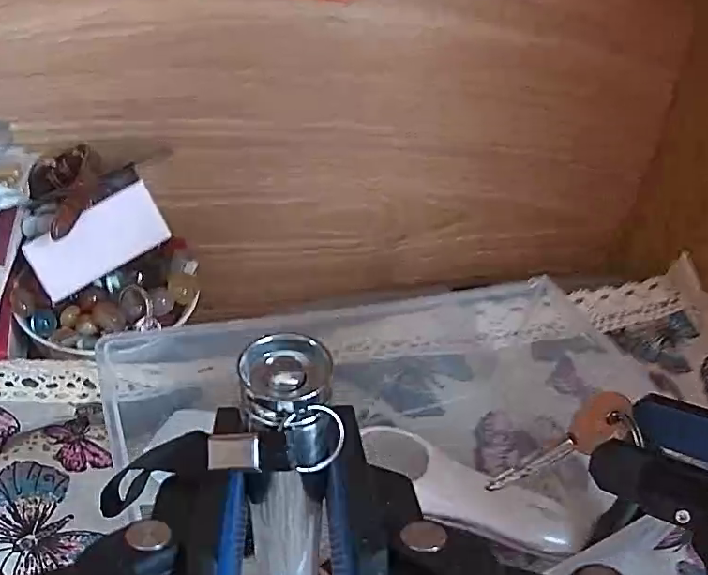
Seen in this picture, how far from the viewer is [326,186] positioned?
15.17 inches

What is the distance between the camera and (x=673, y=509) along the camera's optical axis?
0.141m

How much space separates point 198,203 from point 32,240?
12.4cm

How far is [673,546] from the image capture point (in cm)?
27.7

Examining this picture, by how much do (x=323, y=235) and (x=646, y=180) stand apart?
0.316 m

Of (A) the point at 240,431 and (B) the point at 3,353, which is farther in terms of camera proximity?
(B) the point at 3,353

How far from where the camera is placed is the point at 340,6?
0.315 metres

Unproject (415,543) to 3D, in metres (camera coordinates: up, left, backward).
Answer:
(-0.037, -0.010, -0.078)

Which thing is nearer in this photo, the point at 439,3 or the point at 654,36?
the point at 439,3

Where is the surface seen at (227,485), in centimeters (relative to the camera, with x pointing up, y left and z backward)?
(-3.3, 2.0, -8.9)

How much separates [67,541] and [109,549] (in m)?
0.183

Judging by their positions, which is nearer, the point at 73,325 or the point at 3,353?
the point at 3,353

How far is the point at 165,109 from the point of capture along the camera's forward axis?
314mm

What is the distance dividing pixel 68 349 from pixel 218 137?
0.156m

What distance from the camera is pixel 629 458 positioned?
0.162m

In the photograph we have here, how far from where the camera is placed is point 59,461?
243 millimetres

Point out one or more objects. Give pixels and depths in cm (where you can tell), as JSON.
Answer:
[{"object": "silver metal cylinder", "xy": [285, 500], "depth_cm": 10.7}, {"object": "keys", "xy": [596, 419], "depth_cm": 18.5}, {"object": "clear plastic box", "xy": [138, 370]}]

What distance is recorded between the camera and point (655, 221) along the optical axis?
1.587 ft
